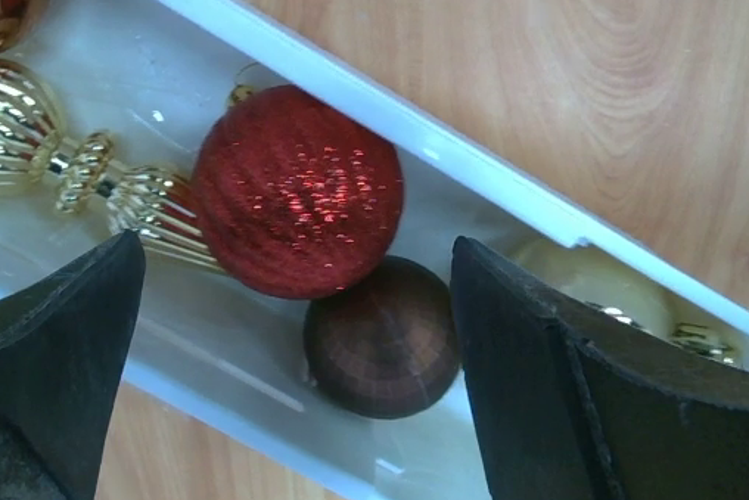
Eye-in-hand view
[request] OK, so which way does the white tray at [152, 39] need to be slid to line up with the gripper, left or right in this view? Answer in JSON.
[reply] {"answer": "right"}
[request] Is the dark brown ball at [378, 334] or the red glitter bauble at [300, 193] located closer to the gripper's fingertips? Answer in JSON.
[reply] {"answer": "red glitter bauble"}
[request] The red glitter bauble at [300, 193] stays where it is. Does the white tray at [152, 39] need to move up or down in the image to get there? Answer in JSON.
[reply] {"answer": "down"}
